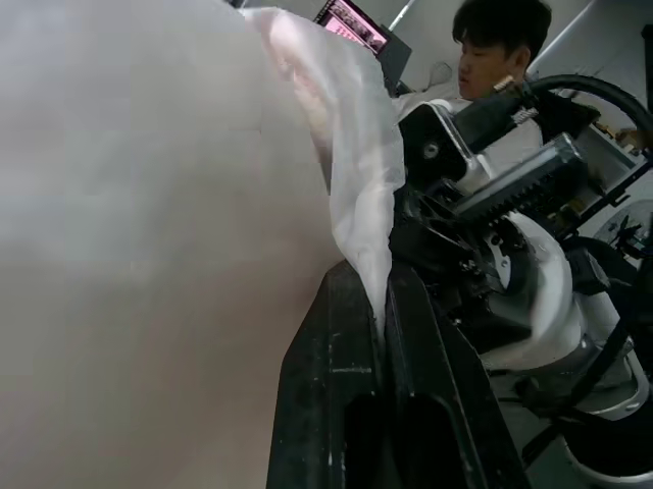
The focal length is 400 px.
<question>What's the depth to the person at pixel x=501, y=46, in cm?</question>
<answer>92.7 cm</answer>
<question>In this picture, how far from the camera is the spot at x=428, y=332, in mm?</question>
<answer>66 mm</answer>
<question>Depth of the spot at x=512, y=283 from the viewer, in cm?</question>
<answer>15.0 cm</answer>
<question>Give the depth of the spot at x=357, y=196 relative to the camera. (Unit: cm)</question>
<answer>9.0 cm</answer>
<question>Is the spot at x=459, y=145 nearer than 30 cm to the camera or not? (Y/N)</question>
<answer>Y</answer>
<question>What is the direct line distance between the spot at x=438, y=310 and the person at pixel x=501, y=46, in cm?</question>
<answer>105.3 cm</answer>
